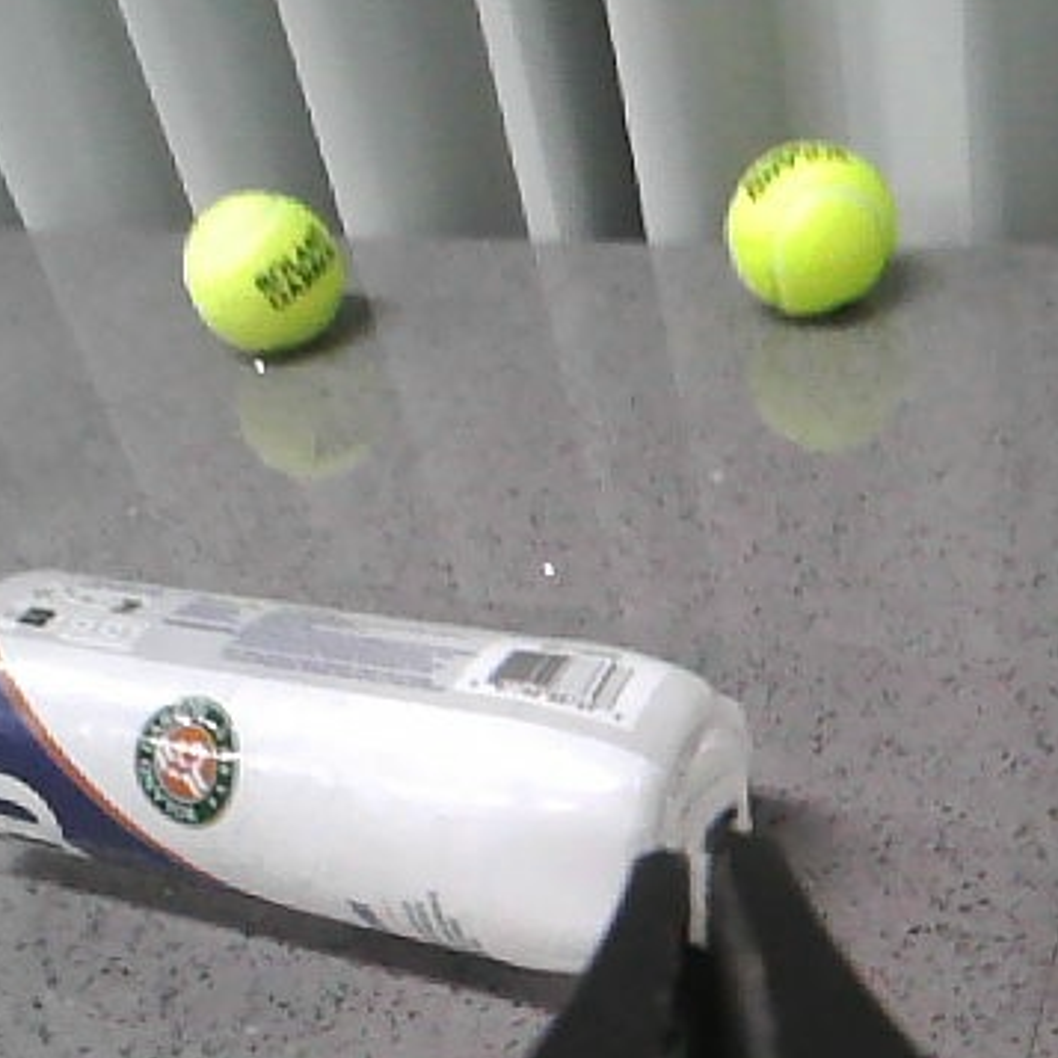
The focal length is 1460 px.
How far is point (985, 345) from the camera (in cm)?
57.3
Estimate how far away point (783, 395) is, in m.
0.565
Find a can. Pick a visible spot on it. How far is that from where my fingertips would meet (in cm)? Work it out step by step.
Where the fingertips would meet: at (718, 953), depth ≈ 11.7 cm
Can: at (457, 786), depth ≈ 30.9 cm
Ahead = object depth − fingertip depth = 30.9 − 11.7 = 19.2 cm
Right of the fingertips ≈ -5.0 cm
Down from the fingertips ≈ 1.8 cm
Straight-line distance = √(ahead² + right² + down²) = √(19.2² + (-5.0)² + 1.8²) = 19.9 cm
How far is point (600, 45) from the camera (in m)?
0.704
